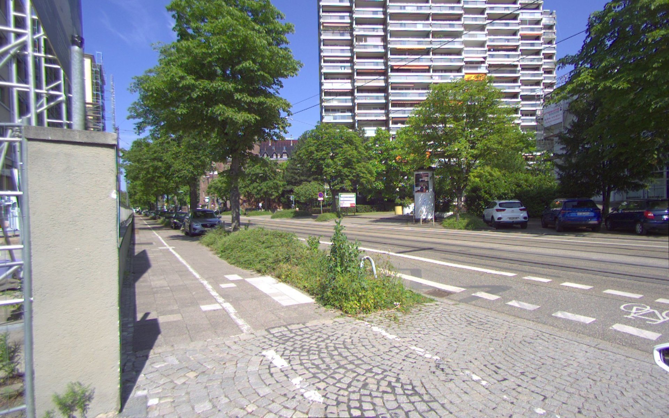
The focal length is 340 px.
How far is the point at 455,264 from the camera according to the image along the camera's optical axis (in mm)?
8590

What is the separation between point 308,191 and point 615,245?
4666 cm

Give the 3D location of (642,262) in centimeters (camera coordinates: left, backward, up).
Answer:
(-708, -795, -112)

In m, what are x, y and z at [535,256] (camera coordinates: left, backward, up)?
(-5.25, -9.08, -1.13)

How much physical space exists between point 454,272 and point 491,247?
3.82 metres

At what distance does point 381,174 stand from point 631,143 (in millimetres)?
41720

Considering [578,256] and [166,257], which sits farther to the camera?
[166,257]

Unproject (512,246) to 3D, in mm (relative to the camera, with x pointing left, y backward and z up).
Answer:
(-5630, -11032, -1070)

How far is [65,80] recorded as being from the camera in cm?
249

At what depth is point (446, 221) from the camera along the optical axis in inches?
869

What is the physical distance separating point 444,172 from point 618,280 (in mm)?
24757

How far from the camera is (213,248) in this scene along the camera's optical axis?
1171 centimetres

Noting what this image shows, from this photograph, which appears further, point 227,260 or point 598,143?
point 598,143

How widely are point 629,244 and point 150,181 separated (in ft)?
115

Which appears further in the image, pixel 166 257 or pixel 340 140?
pixel 340 140

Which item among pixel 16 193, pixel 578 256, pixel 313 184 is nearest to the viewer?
pixel 16 193

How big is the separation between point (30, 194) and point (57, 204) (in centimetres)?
15

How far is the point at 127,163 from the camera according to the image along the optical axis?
942 inches

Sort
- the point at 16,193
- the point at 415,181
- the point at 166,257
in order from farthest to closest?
the point at 415,181
the point at 166,257
the point at 16,193

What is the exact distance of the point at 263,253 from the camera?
8.57 m

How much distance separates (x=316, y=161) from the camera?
38.3 metres

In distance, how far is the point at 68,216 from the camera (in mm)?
2308

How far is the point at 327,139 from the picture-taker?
38.2 m
